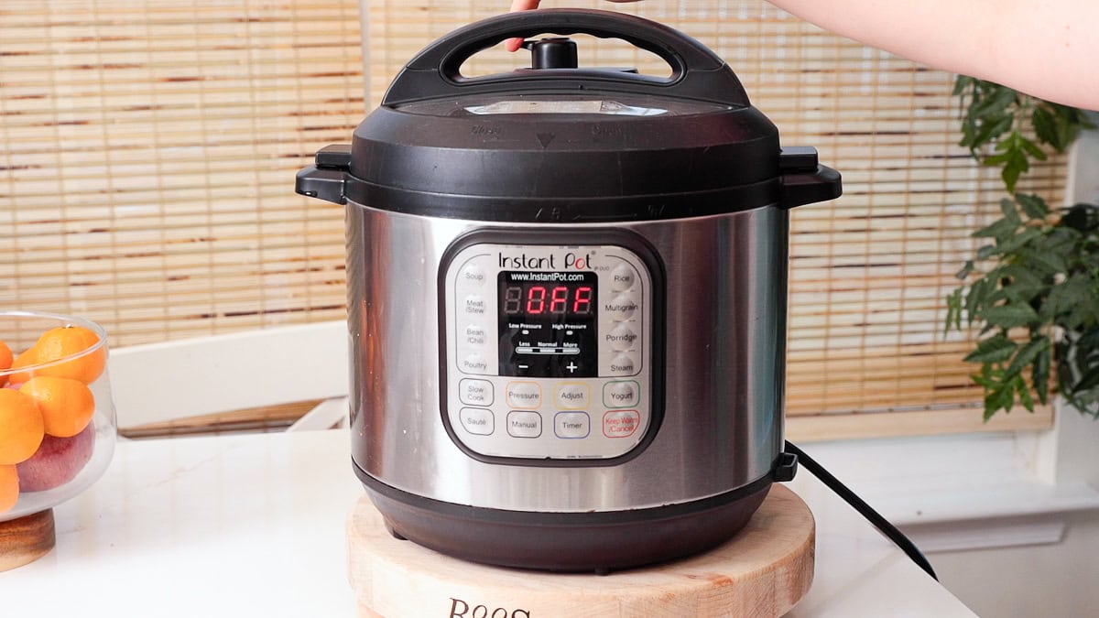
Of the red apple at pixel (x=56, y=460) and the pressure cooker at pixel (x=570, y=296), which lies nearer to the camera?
the pressure cooker
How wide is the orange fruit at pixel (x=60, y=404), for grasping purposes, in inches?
1.9 in
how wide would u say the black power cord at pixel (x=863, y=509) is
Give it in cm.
0.8 cm
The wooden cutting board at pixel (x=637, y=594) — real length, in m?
0.267 m
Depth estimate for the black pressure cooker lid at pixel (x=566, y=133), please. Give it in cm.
95.5 cm
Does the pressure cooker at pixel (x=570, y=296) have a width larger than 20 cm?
yes
